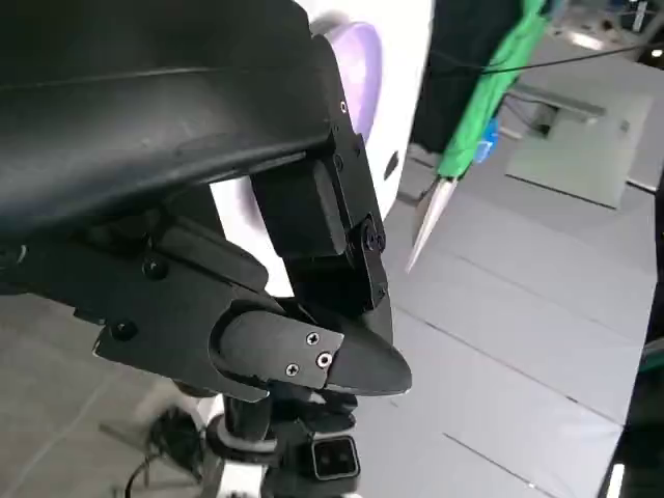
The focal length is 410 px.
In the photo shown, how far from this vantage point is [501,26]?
728mm

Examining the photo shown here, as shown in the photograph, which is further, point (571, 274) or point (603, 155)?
point (571, 274)

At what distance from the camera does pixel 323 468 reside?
38.9 cm

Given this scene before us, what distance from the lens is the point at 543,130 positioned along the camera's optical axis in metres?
1.412

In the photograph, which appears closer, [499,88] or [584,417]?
[499,88]

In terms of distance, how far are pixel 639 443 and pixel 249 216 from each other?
3853 millimetres

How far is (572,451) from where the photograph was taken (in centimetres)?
156.5

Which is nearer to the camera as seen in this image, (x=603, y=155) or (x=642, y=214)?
(x=603, y=155)

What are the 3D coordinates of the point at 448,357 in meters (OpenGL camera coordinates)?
(0.472, -0.457, -1.737)

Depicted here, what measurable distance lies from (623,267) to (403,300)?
3.542 feet

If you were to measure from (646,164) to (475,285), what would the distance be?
137.5cm

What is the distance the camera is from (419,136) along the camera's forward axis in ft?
3.343

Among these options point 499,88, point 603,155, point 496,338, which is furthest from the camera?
point 496,338

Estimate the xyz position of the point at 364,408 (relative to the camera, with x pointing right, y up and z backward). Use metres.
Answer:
(0.109, -0.635, -1.637)

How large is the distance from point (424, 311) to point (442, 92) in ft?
3.754

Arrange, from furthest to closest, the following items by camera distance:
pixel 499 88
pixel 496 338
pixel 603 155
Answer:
pixel 496 338 → pixel 603 155 → pixel 499 88

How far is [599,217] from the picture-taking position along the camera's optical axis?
2076 mm

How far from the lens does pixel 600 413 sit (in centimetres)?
162.7

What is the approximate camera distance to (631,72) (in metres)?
2.700

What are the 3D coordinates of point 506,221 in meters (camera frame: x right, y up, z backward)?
(0.857, 0.148, -2.066)

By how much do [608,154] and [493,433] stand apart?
1.112 meters

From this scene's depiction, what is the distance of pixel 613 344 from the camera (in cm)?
175.3

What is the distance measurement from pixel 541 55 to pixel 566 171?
1832mm
